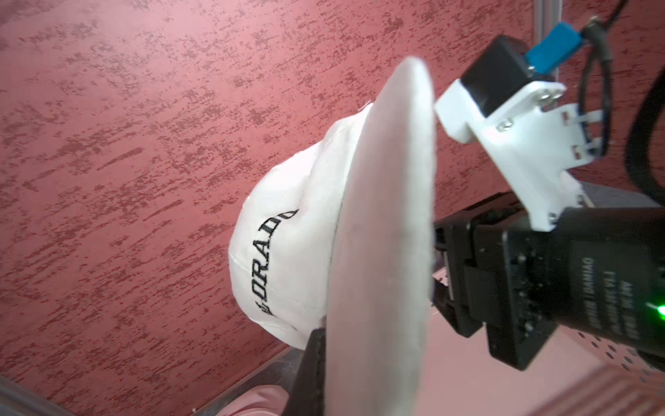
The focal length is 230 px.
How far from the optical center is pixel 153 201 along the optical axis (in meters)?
0.369

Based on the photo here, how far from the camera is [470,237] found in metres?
0.129

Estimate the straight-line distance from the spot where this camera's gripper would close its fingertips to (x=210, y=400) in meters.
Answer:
0.636

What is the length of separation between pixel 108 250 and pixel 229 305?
0.219 meters

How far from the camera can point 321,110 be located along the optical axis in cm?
41.4

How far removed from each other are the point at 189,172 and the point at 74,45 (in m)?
0.183

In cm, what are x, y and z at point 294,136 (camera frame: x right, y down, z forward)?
(-6.3, -11.6, 41.1)

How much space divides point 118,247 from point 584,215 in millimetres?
534

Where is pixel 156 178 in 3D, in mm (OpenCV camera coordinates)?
(-268, -41, 360)

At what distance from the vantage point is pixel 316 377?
0.067 m

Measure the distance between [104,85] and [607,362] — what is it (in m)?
0.757

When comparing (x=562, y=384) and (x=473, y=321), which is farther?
(x=562, y=384)

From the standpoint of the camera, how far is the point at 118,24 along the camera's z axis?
29.2cm

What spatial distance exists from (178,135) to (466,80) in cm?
37.7

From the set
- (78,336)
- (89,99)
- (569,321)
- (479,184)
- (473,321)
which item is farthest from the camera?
(479,184)

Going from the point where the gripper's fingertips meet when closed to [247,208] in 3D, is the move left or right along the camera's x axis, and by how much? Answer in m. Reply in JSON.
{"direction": "left", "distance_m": 0.054}

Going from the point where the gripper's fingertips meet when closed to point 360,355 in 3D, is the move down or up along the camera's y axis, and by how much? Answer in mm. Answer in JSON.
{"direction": "up", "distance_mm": 16}

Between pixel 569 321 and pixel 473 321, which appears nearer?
pixel 569 321

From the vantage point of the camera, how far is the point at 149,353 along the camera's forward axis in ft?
1.475

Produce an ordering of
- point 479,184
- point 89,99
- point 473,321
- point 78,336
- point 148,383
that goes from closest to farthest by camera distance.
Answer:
point 473,321, point 89,99, point 78,336, point 148,383, point 479,184

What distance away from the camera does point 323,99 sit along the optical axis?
409 mm

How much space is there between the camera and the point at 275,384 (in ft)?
1.577

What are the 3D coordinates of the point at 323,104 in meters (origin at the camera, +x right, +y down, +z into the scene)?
(-0.012, -0.168, 0.412)

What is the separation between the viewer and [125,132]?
0.328 meters

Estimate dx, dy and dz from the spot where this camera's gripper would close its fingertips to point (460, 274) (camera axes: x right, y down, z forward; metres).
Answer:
(0.076, -0.013, 0.040)

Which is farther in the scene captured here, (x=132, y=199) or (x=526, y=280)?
(x=132, y=199)
